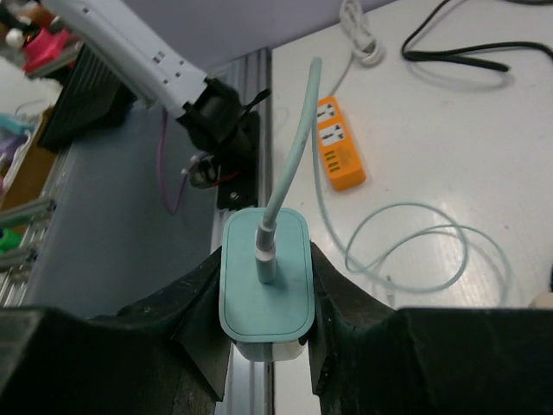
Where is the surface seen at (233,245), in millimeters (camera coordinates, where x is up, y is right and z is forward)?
(-13, -16, 112)

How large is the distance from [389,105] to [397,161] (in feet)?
0.355

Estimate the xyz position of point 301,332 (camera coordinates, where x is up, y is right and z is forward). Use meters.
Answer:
(-0.036, 0.005, 0.095)

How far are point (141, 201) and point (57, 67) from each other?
0.902 m

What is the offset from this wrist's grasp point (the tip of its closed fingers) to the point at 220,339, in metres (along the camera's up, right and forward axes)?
(-0.026, -0.015, -0.037)

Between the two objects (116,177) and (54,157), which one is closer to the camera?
(116,177)

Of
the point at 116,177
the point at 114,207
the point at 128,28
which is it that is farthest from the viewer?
the point at 116,177

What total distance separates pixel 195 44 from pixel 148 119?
199 mm

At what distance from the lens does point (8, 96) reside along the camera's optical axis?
1.366 m

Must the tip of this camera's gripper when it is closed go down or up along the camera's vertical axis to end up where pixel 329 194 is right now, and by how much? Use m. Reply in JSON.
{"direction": "up", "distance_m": 0.034}

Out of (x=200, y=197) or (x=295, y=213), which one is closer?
(x=295, y=213)

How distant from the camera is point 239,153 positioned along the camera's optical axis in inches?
21.21

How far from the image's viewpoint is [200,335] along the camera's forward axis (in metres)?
0.088

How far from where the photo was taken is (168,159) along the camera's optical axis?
673 millimetres

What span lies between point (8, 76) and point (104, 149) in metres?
1.002

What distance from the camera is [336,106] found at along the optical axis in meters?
0.524

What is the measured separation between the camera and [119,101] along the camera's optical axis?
0.810m

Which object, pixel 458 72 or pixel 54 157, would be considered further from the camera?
pixel 54 157

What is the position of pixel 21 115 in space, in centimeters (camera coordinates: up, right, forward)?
(32.4, -93.9, 120.1)

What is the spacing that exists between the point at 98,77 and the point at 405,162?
0.886 meters

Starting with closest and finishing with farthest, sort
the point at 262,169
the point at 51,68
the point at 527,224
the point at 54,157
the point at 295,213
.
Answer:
the point at 295,213
the point at 527,224
the point at 262,169
the point at 54,157
the point at 51,68

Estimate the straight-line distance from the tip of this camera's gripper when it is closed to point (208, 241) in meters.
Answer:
0.396

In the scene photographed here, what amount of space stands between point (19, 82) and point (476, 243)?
170.6cm

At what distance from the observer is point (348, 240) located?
439 mm

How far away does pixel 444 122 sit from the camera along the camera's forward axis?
471 mm

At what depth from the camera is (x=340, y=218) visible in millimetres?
460

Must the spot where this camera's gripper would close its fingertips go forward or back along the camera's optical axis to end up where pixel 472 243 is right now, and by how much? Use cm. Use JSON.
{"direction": "forward", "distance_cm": 23.0}
